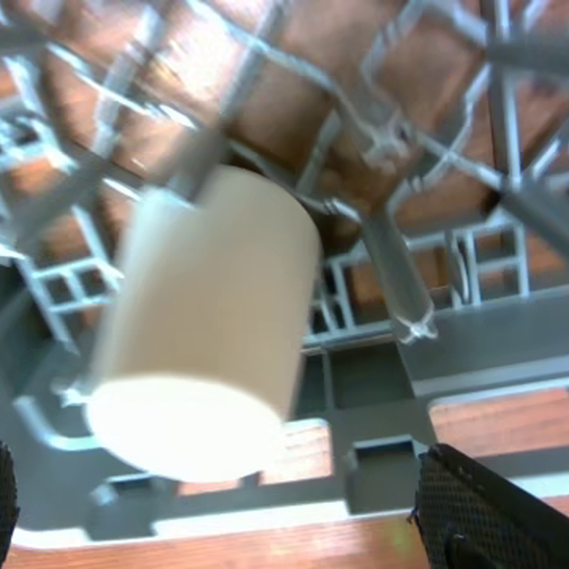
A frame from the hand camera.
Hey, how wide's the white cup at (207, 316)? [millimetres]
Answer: Maybe 60mm.
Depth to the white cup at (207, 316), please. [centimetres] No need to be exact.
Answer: It's about 14cm away.
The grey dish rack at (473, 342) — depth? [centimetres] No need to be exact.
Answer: That's 20cm.
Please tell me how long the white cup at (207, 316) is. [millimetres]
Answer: 101mm end to end.
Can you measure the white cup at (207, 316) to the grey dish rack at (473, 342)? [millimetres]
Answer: approx 121mm
